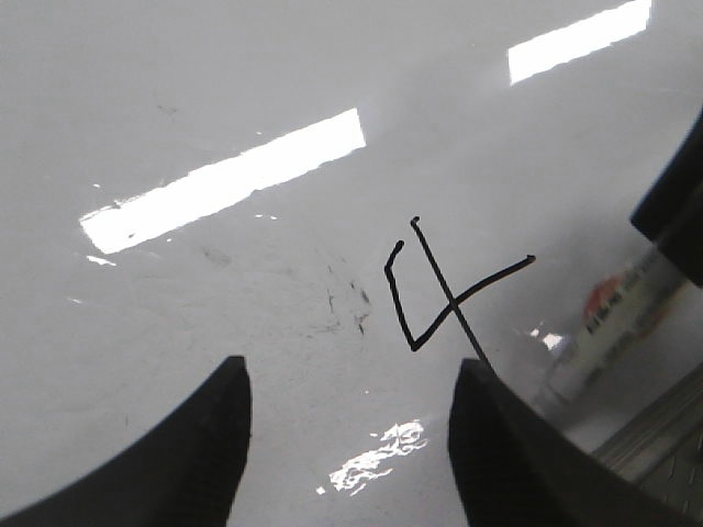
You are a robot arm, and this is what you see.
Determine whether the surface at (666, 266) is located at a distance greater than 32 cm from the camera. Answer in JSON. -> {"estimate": false}
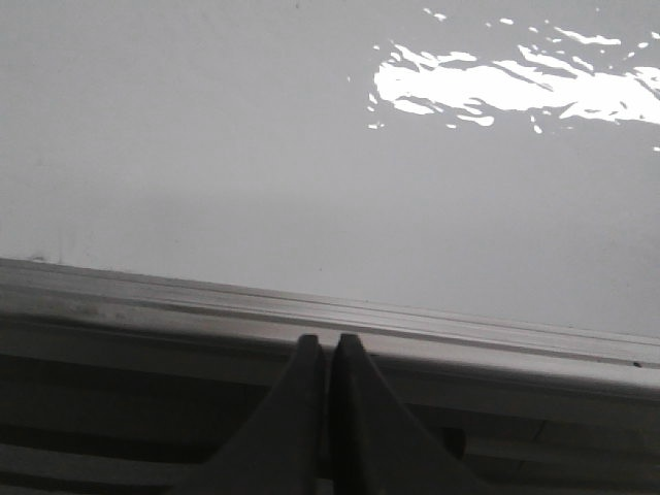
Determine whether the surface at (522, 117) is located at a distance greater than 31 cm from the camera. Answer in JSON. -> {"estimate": false}
